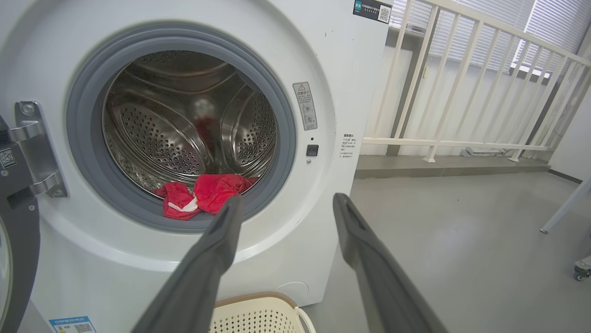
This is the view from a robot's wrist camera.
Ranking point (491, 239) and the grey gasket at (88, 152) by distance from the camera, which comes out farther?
That's point (491, 239).
